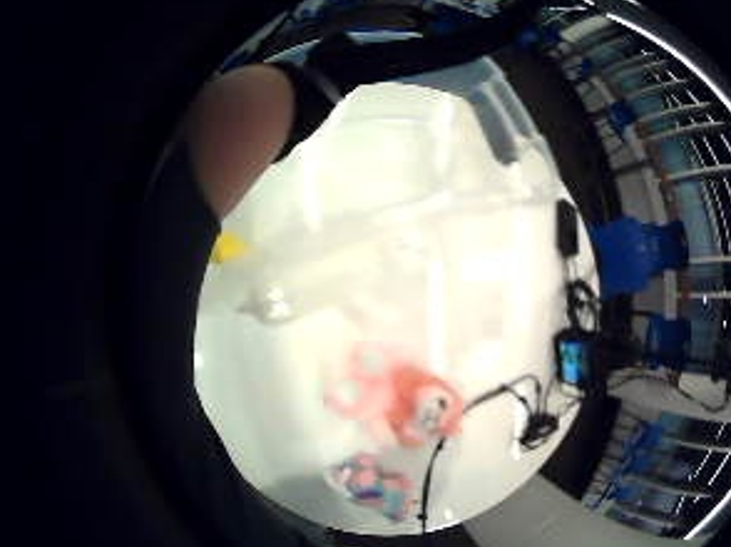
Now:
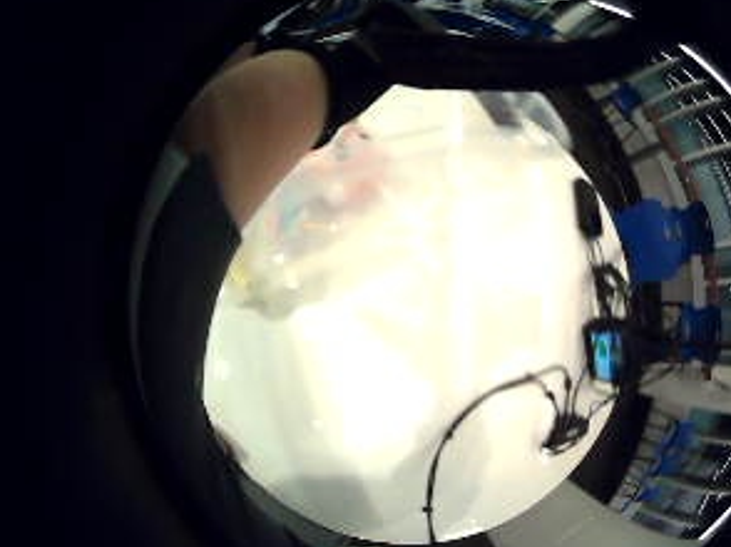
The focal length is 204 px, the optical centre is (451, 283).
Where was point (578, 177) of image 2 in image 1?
[560, 198]
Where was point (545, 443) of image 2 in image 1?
[517, 440]
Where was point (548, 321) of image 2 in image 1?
[521, 333]
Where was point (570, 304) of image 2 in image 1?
[542, 316]
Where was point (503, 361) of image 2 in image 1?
[480, 368]
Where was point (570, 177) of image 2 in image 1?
[553, 198]
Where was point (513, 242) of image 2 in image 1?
[493, 260]
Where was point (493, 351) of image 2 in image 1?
[471, 359]
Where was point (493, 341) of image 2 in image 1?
[471, 350]
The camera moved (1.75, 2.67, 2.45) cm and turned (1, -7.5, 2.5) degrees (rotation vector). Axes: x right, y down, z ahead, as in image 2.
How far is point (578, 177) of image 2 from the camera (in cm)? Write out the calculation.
In image 1: (560, 198)
Lens distortion: too large to triangulate
Depth by eye ≈ 35.3 cm
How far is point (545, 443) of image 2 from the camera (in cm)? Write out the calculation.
In image 1: (517, 440)
Lens distortion: too large to triangulate
Depth by eye ≈ 28.0 cm
